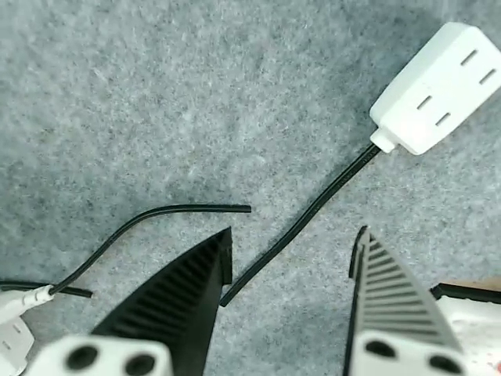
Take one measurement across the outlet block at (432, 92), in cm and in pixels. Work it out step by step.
Physical span ≈ 3.3 cm
Endpoints: (406, 66), (462, 122)
Span in the image = √((462 - 406)² + (122 - 66)²) = 79 px
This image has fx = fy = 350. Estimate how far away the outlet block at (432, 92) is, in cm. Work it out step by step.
Distance = focal length · physical span / span in the image = 350 · 3.3 / 79 = 14.6 cm
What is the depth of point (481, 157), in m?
0.176
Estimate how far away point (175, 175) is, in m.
0.176
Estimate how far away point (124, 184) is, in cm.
17.7
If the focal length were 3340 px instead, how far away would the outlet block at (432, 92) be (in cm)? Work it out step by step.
Distance = focal length · physical span / span in the image = 3340 · 3.3 / 79 = 139.5 cm
